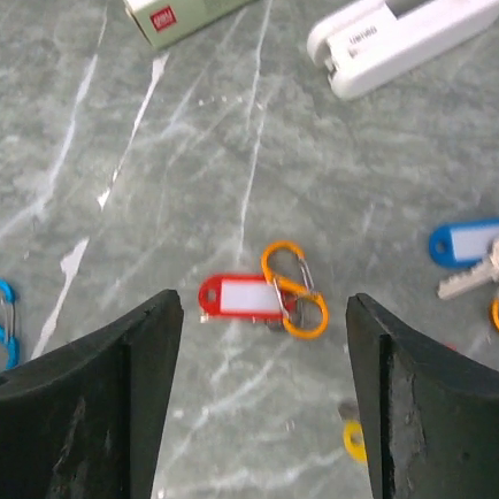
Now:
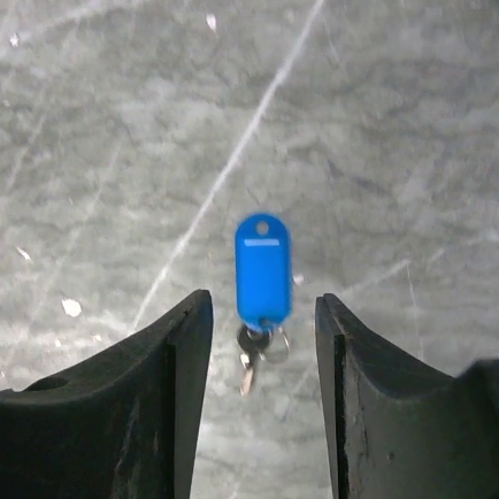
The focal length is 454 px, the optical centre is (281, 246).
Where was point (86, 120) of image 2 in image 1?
out of view
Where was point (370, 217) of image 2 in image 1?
out of view
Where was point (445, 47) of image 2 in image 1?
out of view
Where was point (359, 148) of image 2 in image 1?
out of view
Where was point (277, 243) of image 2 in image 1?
out of view
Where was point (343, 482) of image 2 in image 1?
on the gripper
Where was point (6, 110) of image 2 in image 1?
out of view
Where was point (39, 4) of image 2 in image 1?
[190, 469]
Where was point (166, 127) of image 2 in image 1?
out of view
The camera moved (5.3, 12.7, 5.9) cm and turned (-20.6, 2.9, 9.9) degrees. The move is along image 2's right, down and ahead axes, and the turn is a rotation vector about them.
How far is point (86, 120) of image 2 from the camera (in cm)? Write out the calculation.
In image 1: out of view, so can't triangulate
Depth ≈ 18.2 cm
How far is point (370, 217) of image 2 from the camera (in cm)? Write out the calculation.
In image 1: out of view, so can't triangulate
Depth ≈ 18.6 cm
